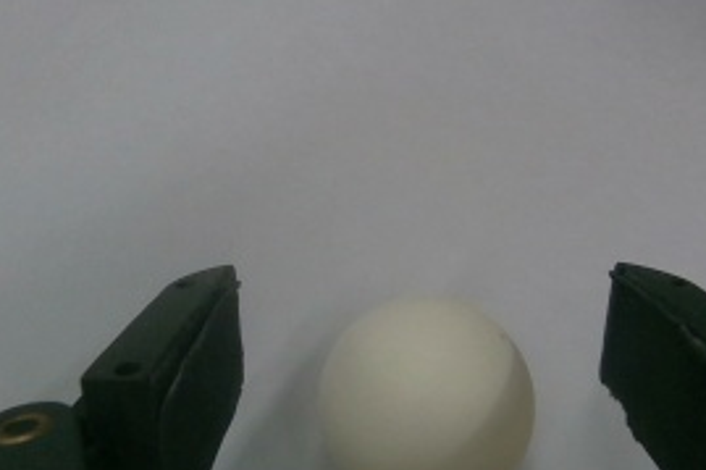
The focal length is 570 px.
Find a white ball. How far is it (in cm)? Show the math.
Pixel: (429, 408)
Opposite edges: (318, 408), (534, 408)
Apparent size = 534 - 318 = 216 px
Physical size ≈ 3.9 cm
Distance from the camera = focal length * physical size / apparent size = 570 * 3.9 / 216 = 10.3 cm
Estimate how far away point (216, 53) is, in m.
0.20
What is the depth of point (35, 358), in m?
0.13
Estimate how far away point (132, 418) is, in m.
0.07
